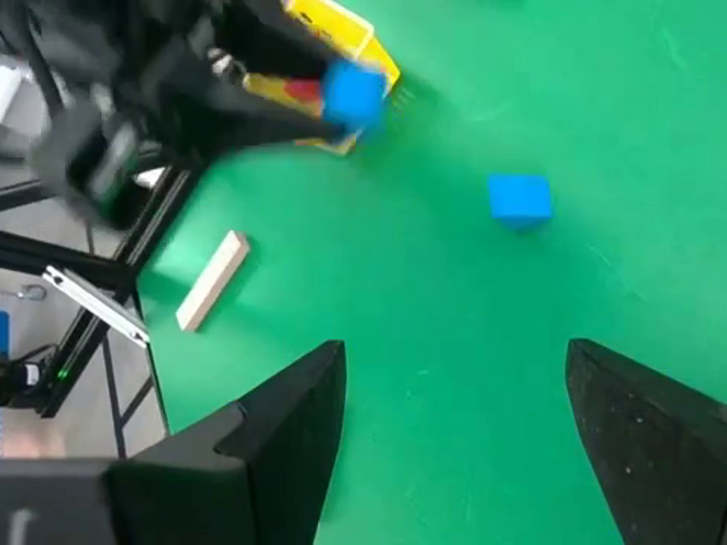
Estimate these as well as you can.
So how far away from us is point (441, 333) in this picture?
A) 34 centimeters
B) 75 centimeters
A
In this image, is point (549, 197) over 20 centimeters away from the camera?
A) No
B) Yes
B
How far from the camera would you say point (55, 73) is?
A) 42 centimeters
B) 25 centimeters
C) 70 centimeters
B
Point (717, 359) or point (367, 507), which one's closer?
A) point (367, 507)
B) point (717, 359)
B
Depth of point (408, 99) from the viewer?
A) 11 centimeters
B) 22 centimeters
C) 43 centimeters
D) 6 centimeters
C
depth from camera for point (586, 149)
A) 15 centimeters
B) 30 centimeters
B
